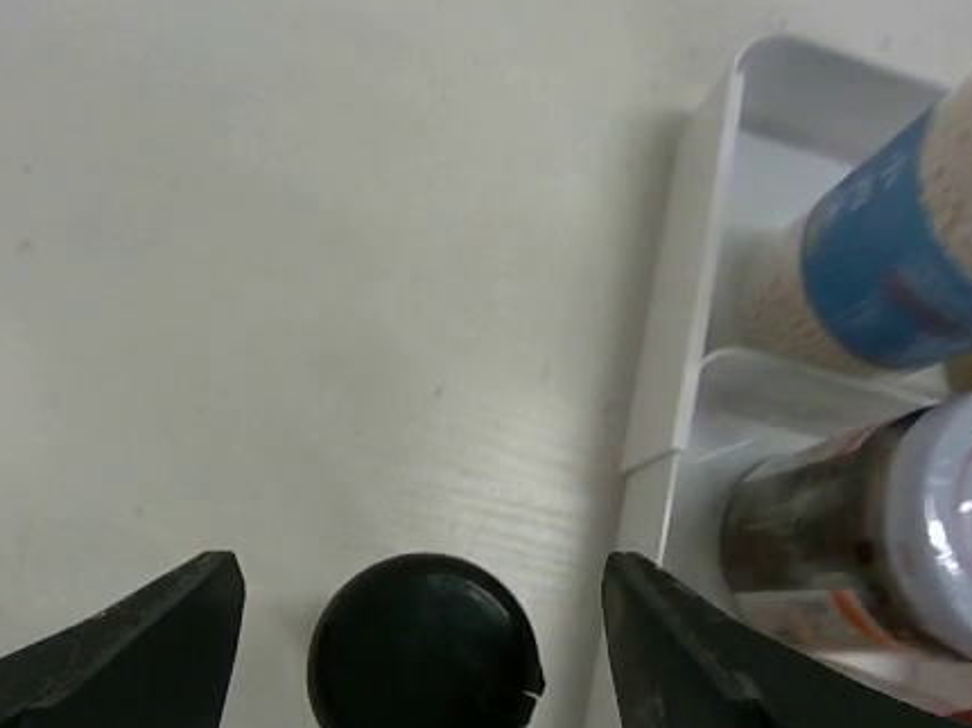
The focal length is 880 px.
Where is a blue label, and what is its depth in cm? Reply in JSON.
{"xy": [887, 292], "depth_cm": 22.0}
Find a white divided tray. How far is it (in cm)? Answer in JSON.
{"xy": [796, 111], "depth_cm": 28.9}
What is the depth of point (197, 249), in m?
0.267
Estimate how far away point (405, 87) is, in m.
0.286
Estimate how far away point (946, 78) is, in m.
0.319
